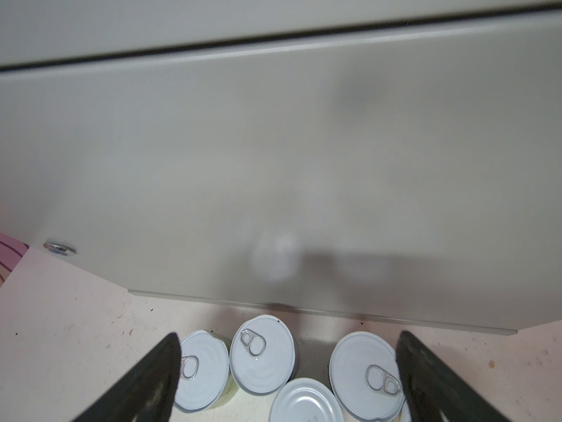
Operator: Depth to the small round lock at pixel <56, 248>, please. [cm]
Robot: 23.6
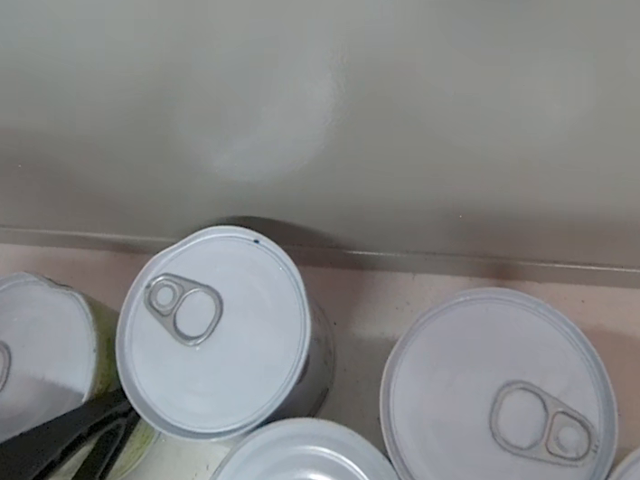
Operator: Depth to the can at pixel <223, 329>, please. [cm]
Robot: 22.8
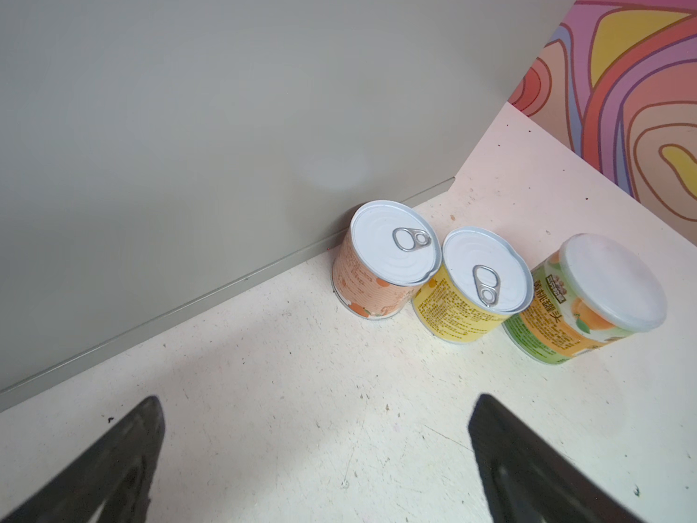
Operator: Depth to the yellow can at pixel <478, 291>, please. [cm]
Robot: 23.8
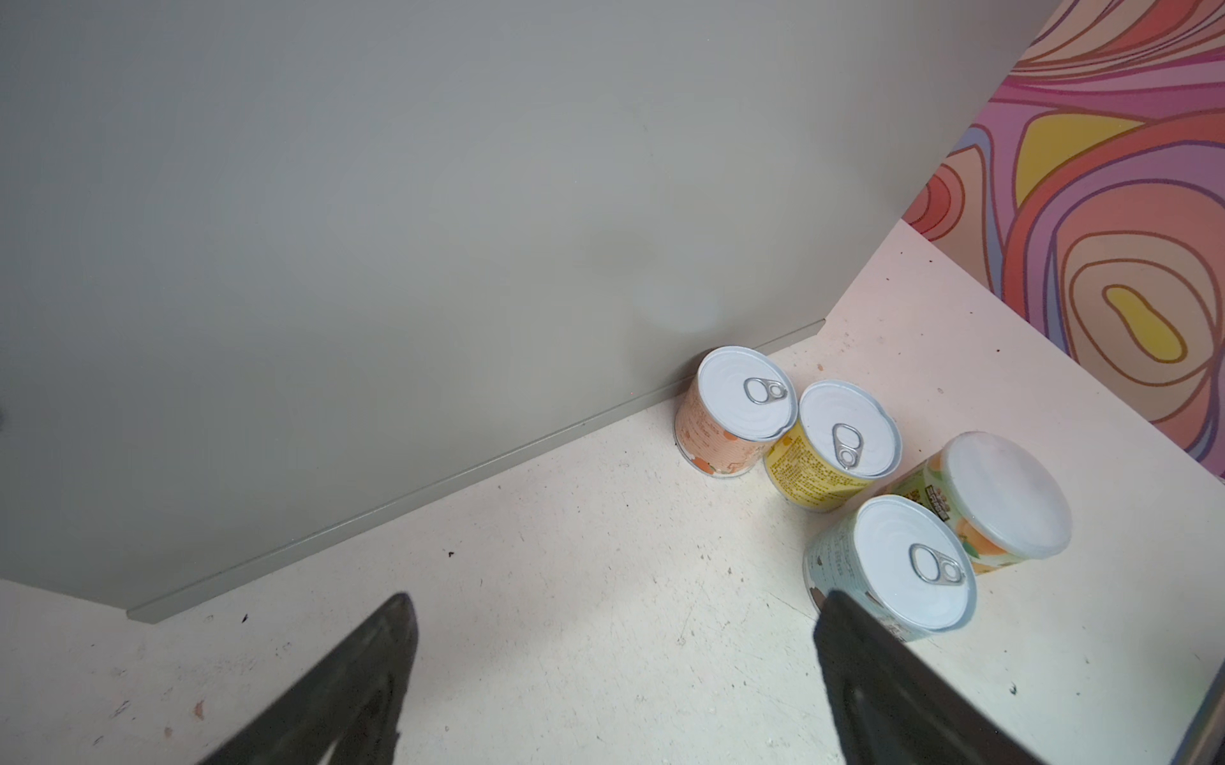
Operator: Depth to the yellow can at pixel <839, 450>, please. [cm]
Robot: 29.5
